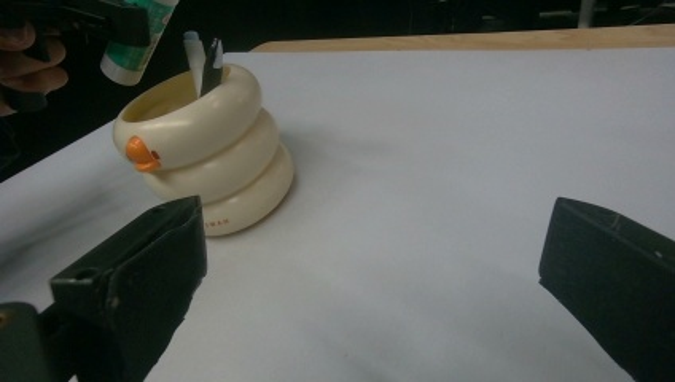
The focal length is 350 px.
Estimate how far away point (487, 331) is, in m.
0.16
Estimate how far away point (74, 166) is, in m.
0.46
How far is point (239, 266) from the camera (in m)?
0.23
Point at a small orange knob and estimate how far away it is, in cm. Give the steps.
Position in the image: (144, 156)
Endpoints: (127, 141), (155, 169)
Size in pixels = sqrt((155 - 127)^2 + (169 - 141)^2) = 40 px
Physical size: about 2.2 cm
Distance = focal length * physical size / size in pixels = 350 * 2.2 / 40 = 19.3 cm
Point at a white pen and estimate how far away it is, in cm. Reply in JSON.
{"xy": [195, 54], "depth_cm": 24.7}
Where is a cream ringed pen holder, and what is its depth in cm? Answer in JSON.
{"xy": [202, 147], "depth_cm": 20.7}
